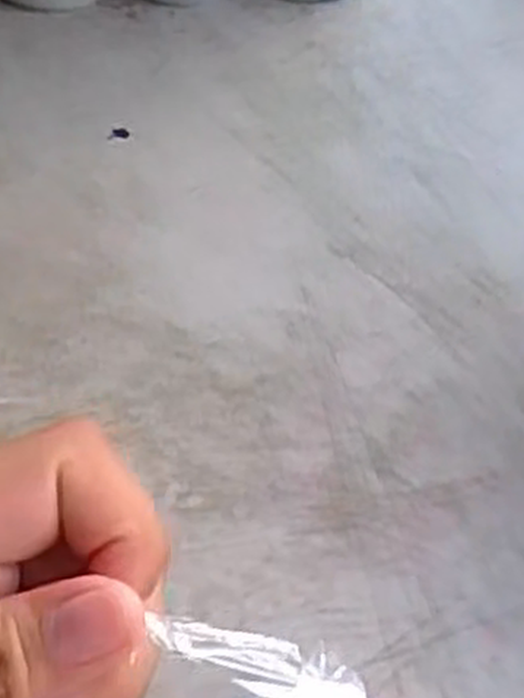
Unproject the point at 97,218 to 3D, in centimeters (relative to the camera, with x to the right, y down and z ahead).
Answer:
(-5.1, -4.2, 31.6)

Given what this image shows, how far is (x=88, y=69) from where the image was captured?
0.359 metres

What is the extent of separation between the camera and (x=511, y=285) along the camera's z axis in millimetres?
298

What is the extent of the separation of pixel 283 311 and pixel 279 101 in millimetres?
98

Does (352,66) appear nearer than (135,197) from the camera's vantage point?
No

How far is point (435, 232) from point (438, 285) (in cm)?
2.2

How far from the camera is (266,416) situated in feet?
0.892

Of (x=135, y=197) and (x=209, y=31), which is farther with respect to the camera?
(x=209, y=31)

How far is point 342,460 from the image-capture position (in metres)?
0.264

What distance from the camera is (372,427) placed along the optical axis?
0.883ft

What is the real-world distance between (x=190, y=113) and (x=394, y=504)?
165 millimetres

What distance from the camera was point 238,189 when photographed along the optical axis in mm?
324

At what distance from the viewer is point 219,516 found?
256mm

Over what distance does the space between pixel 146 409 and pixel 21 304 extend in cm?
5.2

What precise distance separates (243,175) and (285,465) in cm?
11.0

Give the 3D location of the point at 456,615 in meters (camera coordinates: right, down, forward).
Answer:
(0.048, 0.065, 0.237)

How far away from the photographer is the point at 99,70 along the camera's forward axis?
360mm

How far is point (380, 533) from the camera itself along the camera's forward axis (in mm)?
251

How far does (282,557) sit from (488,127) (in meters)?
0.179

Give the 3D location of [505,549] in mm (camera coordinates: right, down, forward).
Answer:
(63, 51, 246)
